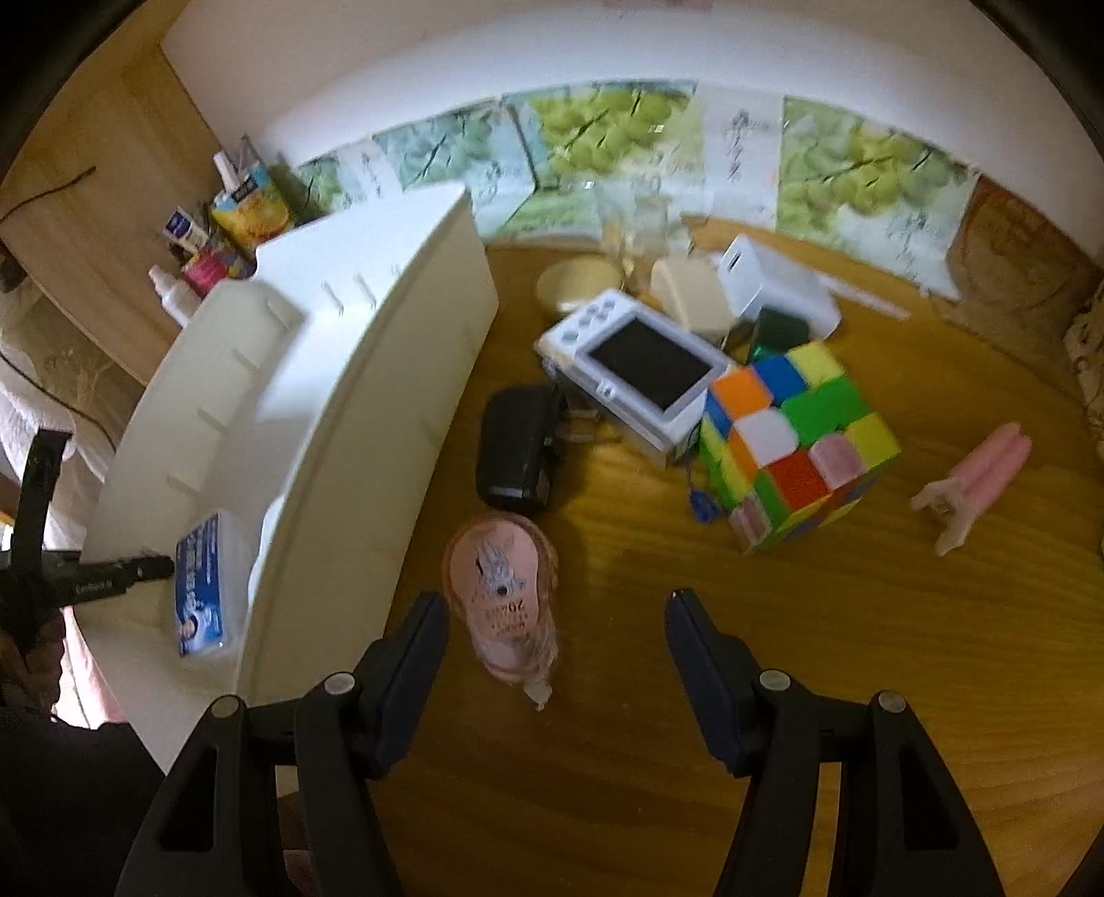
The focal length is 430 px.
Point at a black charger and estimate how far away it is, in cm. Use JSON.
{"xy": [517, 448], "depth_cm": 17.9}
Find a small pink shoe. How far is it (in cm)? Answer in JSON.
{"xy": [508, 594], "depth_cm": 15.9}
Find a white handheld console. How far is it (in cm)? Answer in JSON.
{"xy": [638, 369], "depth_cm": 18.1}
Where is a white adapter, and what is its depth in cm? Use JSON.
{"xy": [772, 290], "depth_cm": 16.6}
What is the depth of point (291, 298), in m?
0.290
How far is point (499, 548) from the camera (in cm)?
16.7
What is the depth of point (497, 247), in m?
0.285
